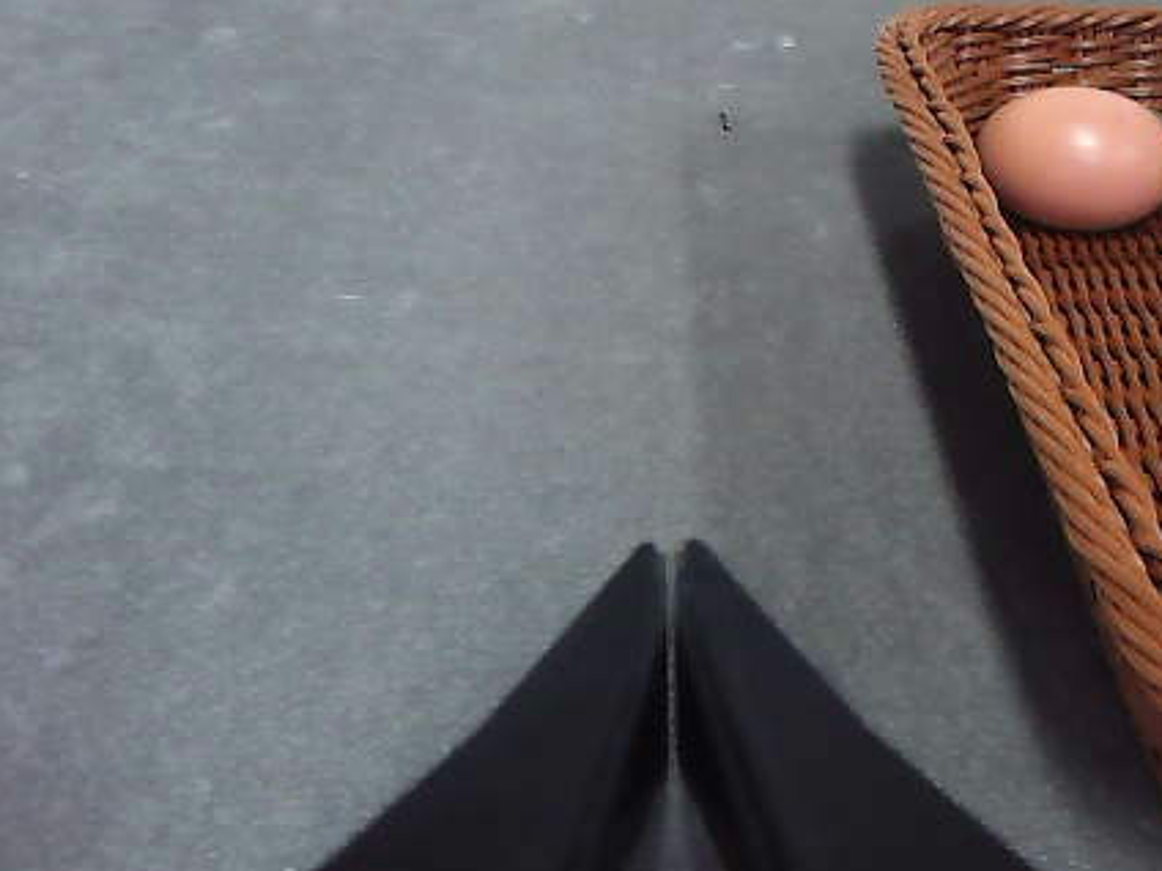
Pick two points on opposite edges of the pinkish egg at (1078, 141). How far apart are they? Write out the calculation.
Physical span ~ 4.6 cm
Edges: (1078, 89), (1078, 231)
Span in pixels = 231 - 89 = 142 px
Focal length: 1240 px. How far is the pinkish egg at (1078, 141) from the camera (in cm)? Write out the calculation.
Depth = focal length * physical span / span in pixels = 1240 * 4.6 / 142 = 40.2 cm
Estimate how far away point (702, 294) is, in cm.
39.6
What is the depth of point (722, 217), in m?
0.44
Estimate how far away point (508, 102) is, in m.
0.51
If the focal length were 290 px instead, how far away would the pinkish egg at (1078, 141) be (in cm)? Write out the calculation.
Depth = focal length * physical span / span in pixels = 290 * 4.6 / 142 = 9.4 cm
